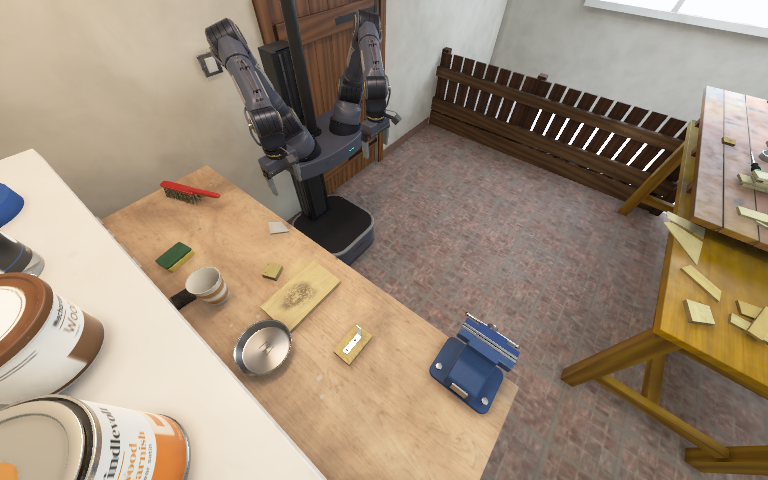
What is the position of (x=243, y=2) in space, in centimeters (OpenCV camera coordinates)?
(-61.5, -103.9, 121.1)

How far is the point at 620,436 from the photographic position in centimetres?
140.5

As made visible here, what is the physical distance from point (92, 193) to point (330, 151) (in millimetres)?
978

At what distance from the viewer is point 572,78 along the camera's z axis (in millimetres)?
3350

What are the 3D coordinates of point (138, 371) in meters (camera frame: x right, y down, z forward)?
(-0.278, 0.149, 0.313)

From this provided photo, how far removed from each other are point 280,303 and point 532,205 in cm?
231.1

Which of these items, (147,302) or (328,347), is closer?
(147,302)

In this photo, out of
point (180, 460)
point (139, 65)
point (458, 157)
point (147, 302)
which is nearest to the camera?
point (180, 460)

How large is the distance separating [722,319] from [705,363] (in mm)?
169

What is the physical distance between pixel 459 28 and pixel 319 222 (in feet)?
8.020

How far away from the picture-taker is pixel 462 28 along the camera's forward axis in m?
2.781

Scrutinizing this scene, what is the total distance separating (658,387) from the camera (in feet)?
4.435

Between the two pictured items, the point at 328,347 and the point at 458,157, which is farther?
the point at 458,157

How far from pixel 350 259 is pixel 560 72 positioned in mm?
3564

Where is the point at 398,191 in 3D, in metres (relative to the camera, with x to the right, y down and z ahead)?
(0.131, -0.438, 2.497)

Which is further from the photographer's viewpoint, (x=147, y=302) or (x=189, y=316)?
(x=189, y=316)

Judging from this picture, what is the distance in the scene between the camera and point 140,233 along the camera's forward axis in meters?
1.028

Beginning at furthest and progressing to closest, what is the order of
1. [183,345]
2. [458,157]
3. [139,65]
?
[458,157], [139,65], [183,345]

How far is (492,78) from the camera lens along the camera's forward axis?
254.6 cm

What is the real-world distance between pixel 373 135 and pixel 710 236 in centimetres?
152.7

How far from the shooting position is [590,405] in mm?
1487

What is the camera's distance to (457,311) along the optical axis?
1.801 metres

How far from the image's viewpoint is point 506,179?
263.3 centimetres
